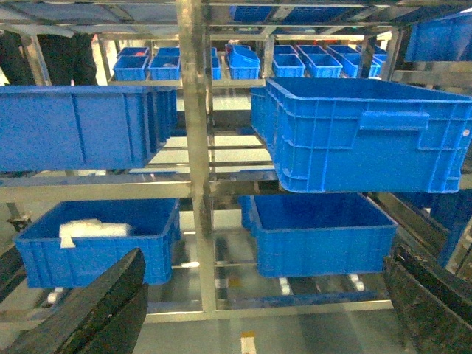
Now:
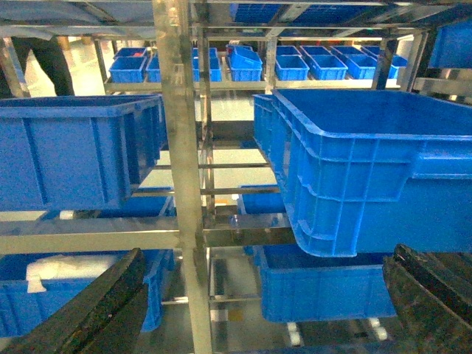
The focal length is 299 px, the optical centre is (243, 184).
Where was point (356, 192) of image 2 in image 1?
[322, 142]
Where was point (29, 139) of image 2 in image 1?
[75, 110]
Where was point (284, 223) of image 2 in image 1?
[272, 176]
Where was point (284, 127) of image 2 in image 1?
[273, 106]
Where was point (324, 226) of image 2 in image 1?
[300, 168]
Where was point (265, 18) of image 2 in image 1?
[260, 17]
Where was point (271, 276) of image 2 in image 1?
[265, 236]
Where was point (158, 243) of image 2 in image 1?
[174, 192]
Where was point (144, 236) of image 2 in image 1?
[164, 186]
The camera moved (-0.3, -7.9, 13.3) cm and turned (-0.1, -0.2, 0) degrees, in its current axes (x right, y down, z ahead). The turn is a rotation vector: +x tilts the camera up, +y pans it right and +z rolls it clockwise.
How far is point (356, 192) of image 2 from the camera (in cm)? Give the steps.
Same point in image 1: (322, 142)
Lens distortion: small
Without the rotation = (322, 142) rotated by (0.1, 0.2, 0) degrees = (323, 141)
Shift in y = 141 − 192 = -51 px
Pixels from centre = 141 − 184 = -43 px
Depth = (focal length × move down − pixels from centre × move ahead) ÷ shift = (299 × (-7.9) − (-43) × 13.3) ÷ (-51) = (-2362.1 − (-571.9)) ÷ (-51) = -1790.2 ÷ (-51) = 35.1 cm
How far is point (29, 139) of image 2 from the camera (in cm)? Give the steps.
Same point in image 1: (75, 110)
Lens distortion: small
Without the rotation = (75, 110) rotated by (0.1, 0.2, 0) degrees = (76, 110)
Shift in x = 76 − 29 = 47 px
Pixels from centre = 76 − 243 = -167 px
Depth = (focal length × move right − pixels from centre × move ahead) ÷ shift = (299 × (-0.3) − (-167) × 13.3) ÷ 47 = (-89.7 − (-2221.1)) ÷ 47 = 2131.4 ÷ 47 = 45.3 cm
